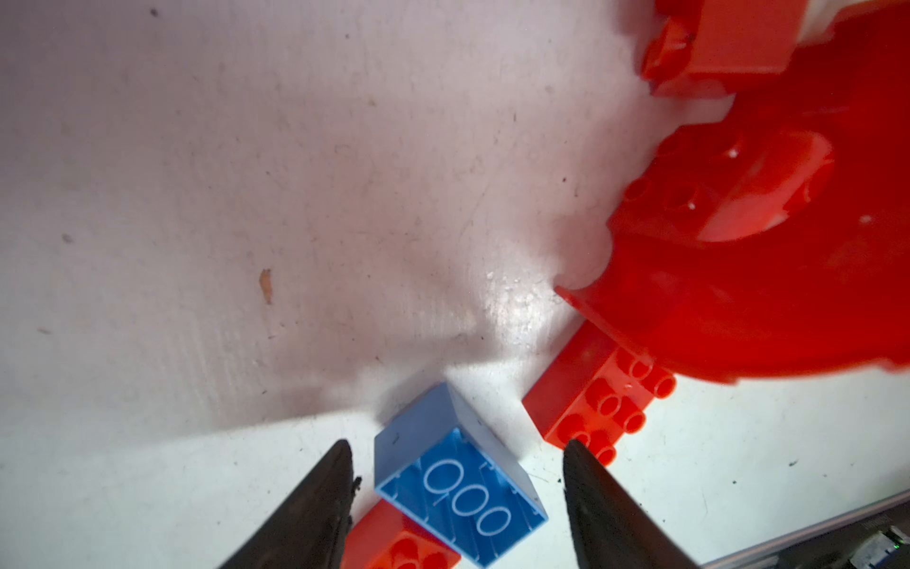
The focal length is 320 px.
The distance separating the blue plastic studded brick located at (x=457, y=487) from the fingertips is 1 cm.
